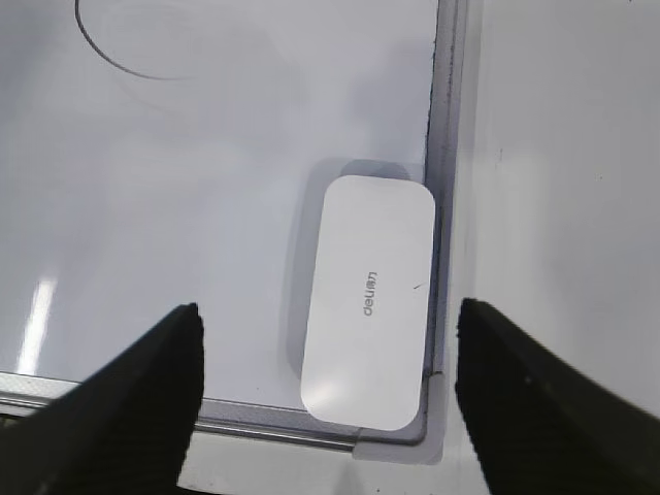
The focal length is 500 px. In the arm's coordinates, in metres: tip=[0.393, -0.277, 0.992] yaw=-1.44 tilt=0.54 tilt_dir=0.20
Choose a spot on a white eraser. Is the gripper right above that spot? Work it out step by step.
White eraser: at (368, 299)
Where the gripper would land: (335, 308)
Offset right in the image ≈ 0.018 m
Offset up in the image ≈ 0.005 m
Image right, in the arm's axes = (cos(yaw), sin(yaw)) = (cos(-1.44), sin(-1.44)) = (0.130, -0.991)
Image up, in the arm's axes = (-sin(yaw), cos(yaw)) = (0.991, 0.130)
Move = offset right × image right + offset up × image up = 0.018 × (0.130, -0.991) + 0.005 × (0.991, 0.130) = (0.007, -0.017) m
Goal = tip + move = (0.393, -0.277) + (0.007, -0.017) = (0.400, -0.294) m
Distance to move = √(0.007² + (-0.017)²) = 0.018 m
Lined up (within 0.02 m)? 0.018 < 0.02, so yes
